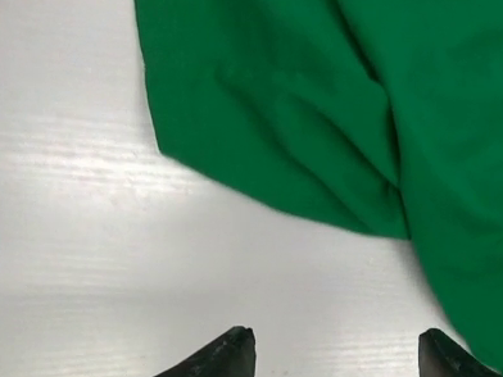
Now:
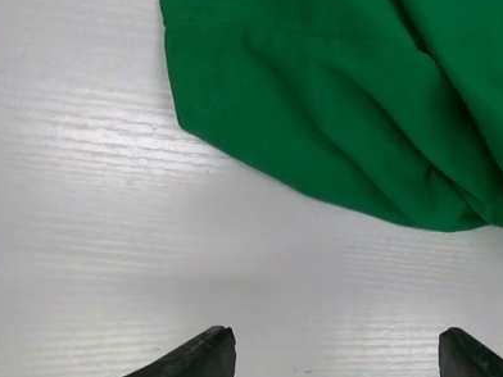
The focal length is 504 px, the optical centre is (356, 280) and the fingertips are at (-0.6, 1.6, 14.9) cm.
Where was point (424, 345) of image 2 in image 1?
[390, 345]
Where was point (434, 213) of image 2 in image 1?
[393, 223]
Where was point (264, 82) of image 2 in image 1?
[235, 111]
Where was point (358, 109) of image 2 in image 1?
[320, 133]
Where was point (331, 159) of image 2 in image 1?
[297, 177]
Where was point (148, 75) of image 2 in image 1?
[130, 106]
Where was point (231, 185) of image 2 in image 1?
[208, 203]
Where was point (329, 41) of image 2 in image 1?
[291, 74]
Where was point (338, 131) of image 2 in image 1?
[303, 152]
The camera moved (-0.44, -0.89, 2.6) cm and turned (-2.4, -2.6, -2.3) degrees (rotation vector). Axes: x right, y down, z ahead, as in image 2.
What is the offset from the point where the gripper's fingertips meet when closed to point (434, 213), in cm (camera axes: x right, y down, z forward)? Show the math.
Match in image 1: (393, 223)
Lens distortion: small
Corrected for the turn = (393, 223) rotated by (2.4, 2.6, 2.3) degrees = (419, 203)
Parallax in x = 419 - 434 = -15 px
Pixels from centre = 419 - 356 = 63 px
Depth = (focal length × move right - pixels from centre × move ahead) / parallax = (504 × (-0.44) - 63 × 2.6) / (-15) = (-221.76 - 163.8) / (-15) = -385.56 / (-15) = 25.7 cm
Right of the camera = (x - centre x) × depth / focal length = (434 - 356) × 25.7 / 504 = 4.0 cm
Down from the camera = (y - centre y) × depth / focal length = (213 - 280) × 25.7 / 504 = -3.4 cm
From the fingertips = (right, down, depth) - fingertips = (4.0, -3.4, 25.7) - (-0.6, 1.6, 14.9) = (4.6, -5.0, 10.8) cm
Between the fingers? no
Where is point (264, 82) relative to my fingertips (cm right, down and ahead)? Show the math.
Match in image 1: (235, 111)
Lens distortion: small
Corrected for the turn = (235, 111) rotated by (2.4, 2.6, 2.3) degrees = (265, 85)
Parallax in y = 85 - 82 = 3 px, too small to triangulate
Depth by eye ≈ 23.2 cm
Right of the camera = (x - centre x) × depth / focal length = (264 - 356) × 23.2 / 504 = -4.2 cm
Down from the camera = (y - centre y) × depth / focal length = (82 - 280) × 23.2 / 504 = -9.1 cm
From the fingertips = (right, down, depth) - fingertips = (-4.2, -9.1, 23.2) - (-0.6, 1.6, 14.9) = (-3.6, -10.7, 8.3) cm
Between the fingers? no
